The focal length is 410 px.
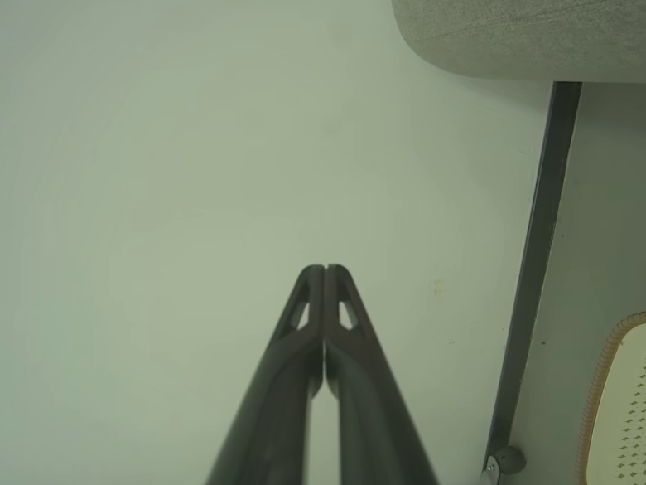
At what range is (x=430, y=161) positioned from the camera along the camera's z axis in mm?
623

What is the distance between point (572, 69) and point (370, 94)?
33.7 cm

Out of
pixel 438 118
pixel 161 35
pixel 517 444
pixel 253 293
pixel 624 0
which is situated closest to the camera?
pixel 624 0

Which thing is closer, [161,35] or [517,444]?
[161,35]

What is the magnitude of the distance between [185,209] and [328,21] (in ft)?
1.051

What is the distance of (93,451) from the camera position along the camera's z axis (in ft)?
2.451

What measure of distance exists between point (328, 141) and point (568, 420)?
64.1 cm

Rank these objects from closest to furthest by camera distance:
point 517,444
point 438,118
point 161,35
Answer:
point 161,35 < point 438,118 < point 517,444

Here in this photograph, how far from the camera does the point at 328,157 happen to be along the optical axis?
0.604 metres

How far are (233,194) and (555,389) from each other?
0.668 metres

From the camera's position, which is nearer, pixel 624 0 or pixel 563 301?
pixel 624 0

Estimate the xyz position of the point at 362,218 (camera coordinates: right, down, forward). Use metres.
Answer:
(0.063, -0.040, 0.649)

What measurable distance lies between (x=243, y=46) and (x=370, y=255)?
14.00 inches

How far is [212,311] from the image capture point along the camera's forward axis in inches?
26.84

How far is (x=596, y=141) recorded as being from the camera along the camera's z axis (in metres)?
0.585

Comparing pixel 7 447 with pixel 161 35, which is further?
pixel 7 447

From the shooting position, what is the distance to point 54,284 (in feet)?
2.023

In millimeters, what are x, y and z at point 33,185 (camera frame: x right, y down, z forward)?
(-387, -76, 560)

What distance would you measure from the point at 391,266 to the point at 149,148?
1.334 feet

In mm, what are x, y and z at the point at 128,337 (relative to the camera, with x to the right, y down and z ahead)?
(-317, 155, 670)

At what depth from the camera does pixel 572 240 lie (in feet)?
2.144

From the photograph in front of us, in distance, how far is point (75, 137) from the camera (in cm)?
54.5

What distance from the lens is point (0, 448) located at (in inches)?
27.97
